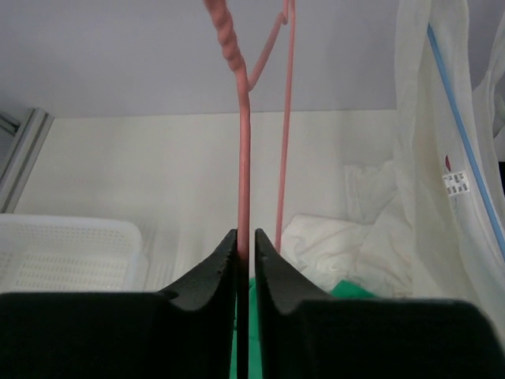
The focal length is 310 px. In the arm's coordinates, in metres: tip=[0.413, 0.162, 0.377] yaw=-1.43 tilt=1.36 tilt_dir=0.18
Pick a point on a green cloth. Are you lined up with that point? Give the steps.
Green cloth: at (346, 288)
Where the gripper would land, going straight down: (295, 315)
Gap right in the image ≈ 0.075 m
Gap up in the image ≈ 0.029 m
Image right, in the arm's axes = (cos(yaw), sin(yaw)) = (cos(-1.43), sin(-1.43)) = (0.140, -0.990)
Image up, in the arm's axes = (-sin(yaw), cos(yaw)) = (0.990, 0.140)
Move = gap right × image right + gap up × image up = 0.075 × (0.140, -0.990) + 0.029 × (0.990, 0.140) = (0.039, -0.070) m
Goal = tip + move = (0.413, 0.162) + (0.039, -0.070) = (0.452, 0.092) m
Distance to move = √(0.039² + (-0.070)²) = 0.080 m
Lined up (within 0.02 m)? 0.080 ≥ 0.02, so no
